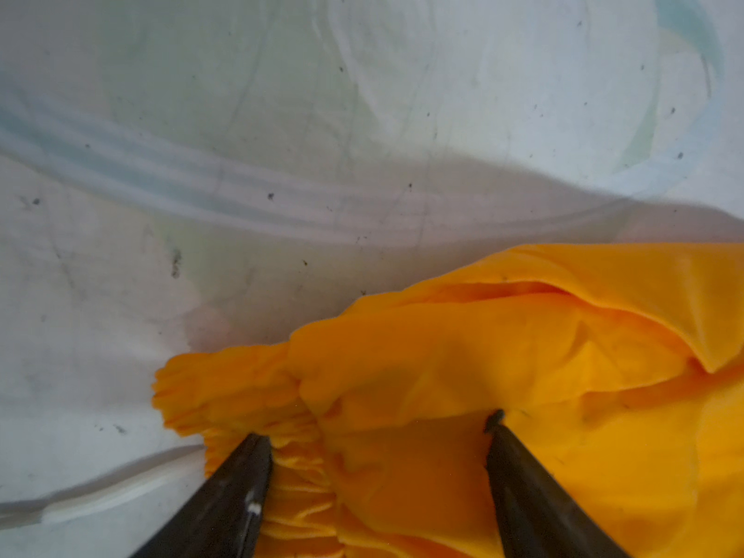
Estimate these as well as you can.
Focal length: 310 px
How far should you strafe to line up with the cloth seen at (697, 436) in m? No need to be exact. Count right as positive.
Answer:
+0.12
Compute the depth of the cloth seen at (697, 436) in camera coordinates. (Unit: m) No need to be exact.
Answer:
0.11
